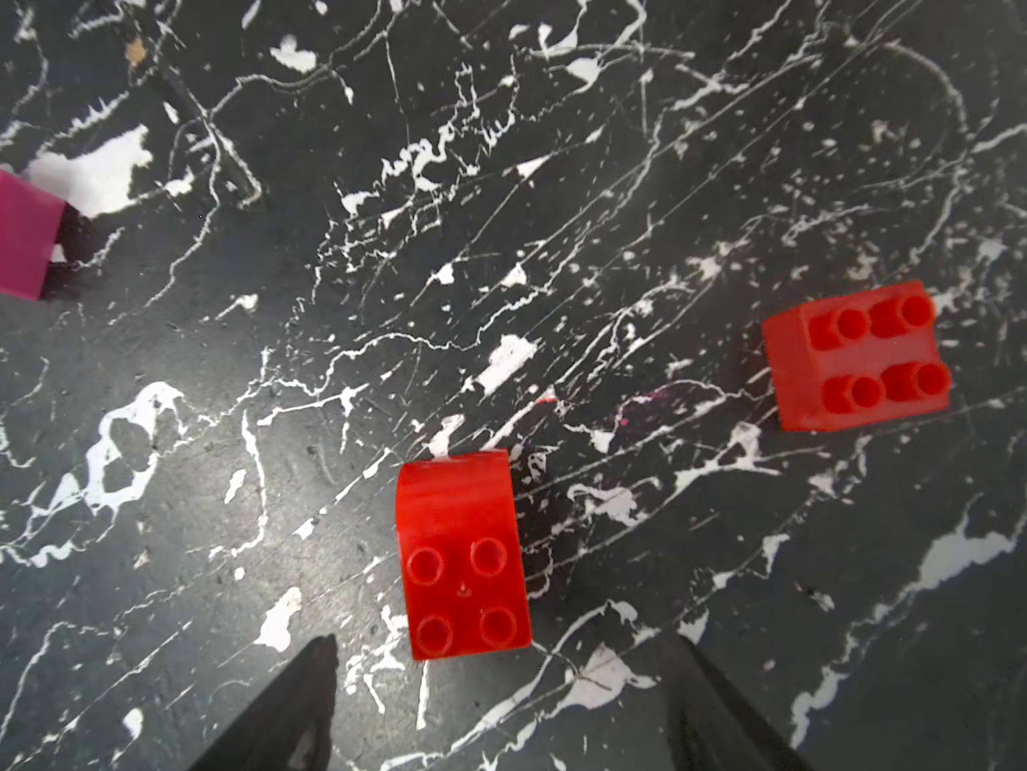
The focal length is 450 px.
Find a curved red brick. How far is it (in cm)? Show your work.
Position in the image: (463, 560)
Endpoints: (400, 563), (520, 548)
Apparent size = √((520 − 400)² + (563 − 548)²) = 121 px
True size ≈ 2.6 cm
Depth = focal length × true size / apparent size = 450 × 2.6 / 121 = 9.7 cm
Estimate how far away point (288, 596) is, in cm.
13.7
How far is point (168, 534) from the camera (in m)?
0.139
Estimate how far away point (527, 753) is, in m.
0.134
